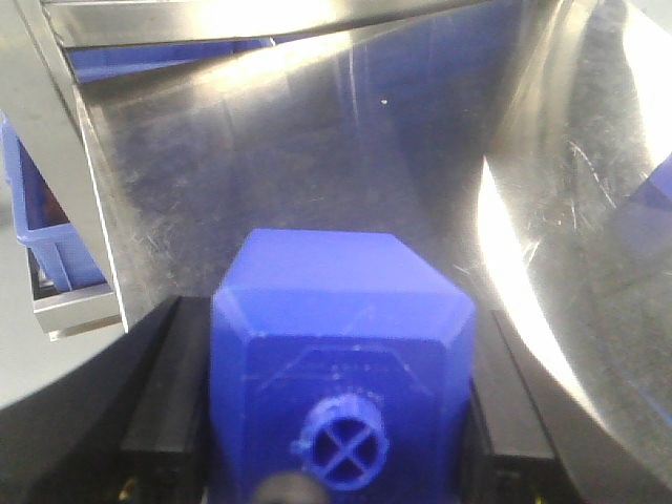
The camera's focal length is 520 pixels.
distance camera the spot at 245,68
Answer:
0.499 metres.
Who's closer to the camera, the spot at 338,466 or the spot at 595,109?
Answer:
The spot at 338,466.
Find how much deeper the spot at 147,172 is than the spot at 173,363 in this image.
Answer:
0.326 metres.
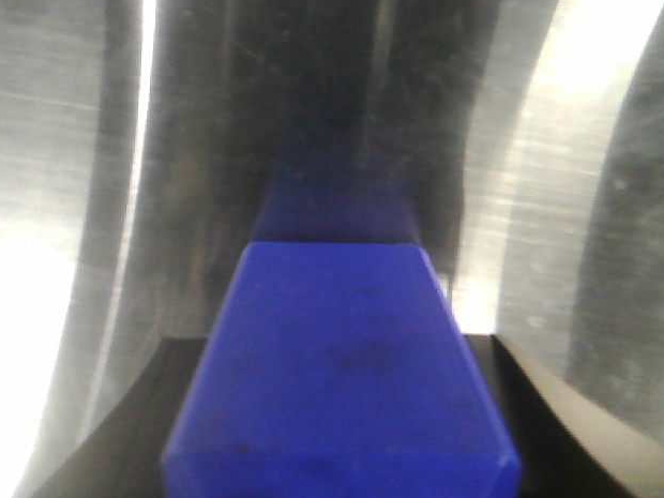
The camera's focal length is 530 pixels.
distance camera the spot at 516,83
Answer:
0.121 metres.
